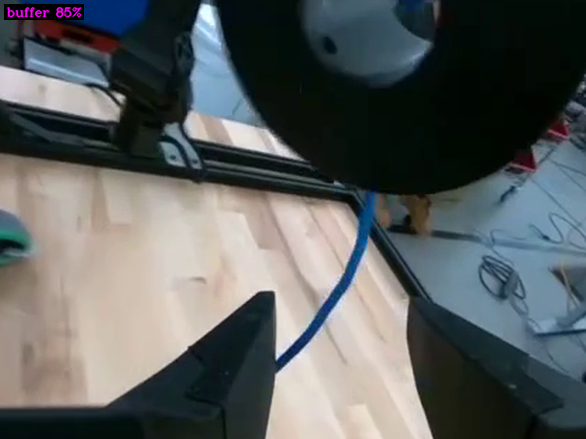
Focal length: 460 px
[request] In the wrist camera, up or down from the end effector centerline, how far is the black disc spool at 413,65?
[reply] 5.6 cm up.
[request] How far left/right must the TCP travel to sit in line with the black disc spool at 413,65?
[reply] 0.8 cm to the right.
